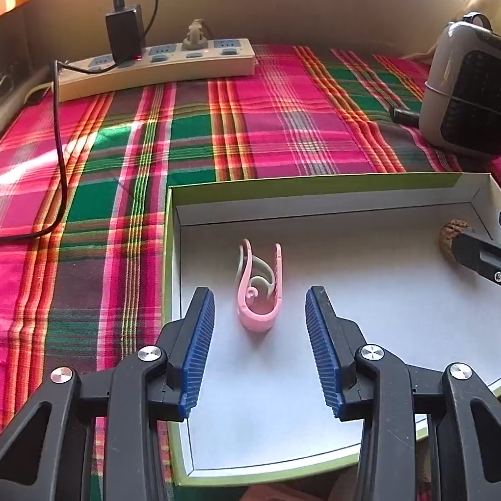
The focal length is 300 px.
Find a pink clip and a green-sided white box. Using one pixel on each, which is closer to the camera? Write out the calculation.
Pink clip: at (257, 313), depth ≈ 14.2 cm
Green-sided white box: at (360, 237), depth ≈ 18.7 cm
Depths: 14.2 < 18.7
Closer: pink clip
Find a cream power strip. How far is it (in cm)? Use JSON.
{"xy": [224, 58], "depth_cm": 30.7}
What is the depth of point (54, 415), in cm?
4.9
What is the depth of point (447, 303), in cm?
15.9
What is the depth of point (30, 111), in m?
0.289
